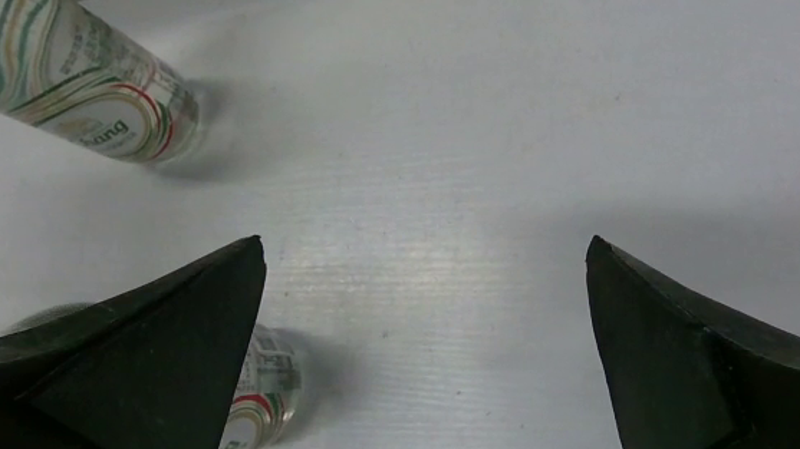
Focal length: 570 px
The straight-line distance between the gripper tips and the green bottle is 20.4 centimetres.
